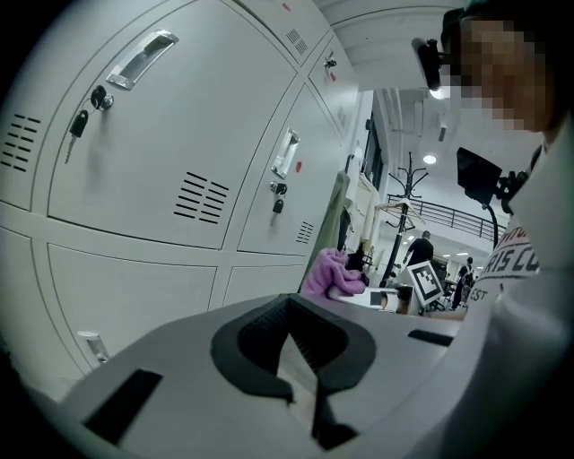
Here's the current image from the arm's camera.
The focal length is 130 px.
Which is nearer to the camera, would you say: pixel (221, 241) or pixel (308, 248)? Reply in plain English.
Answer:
Pixel (221, 241) is nearer the lens.
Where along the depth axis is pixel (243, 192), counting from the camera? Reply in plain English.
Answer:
Looks like 21.8 cm.
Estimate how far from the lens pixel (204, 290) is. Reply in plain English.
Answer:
It's 20.7 cm away.
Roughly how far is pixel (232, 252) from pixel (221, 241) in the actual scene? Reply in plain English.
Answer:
approx 3.3 cm
